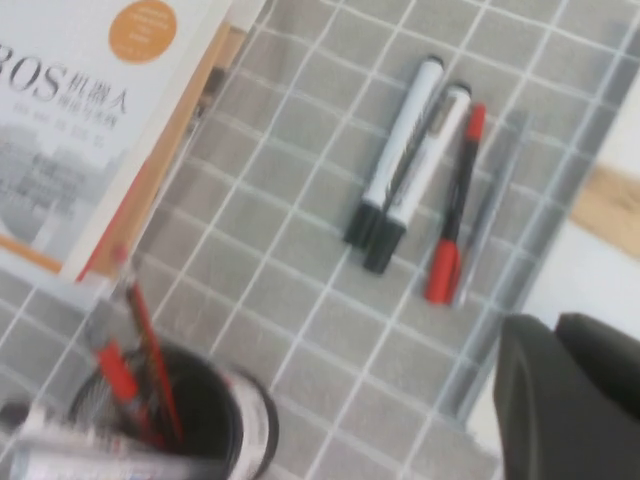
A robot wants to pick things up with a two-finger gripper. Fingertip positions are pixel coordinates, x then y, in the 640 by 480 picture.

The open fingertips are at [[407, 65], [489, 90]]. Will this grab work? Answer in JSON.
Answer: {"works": false, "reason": "off_balance"}

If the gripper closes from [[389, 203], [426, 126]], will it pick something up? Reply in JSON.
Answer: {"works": false, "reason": "too_narrow"}

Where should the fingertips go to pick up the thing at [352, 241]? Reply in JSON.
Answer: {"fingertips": [[368, 150], [450, 179]]}

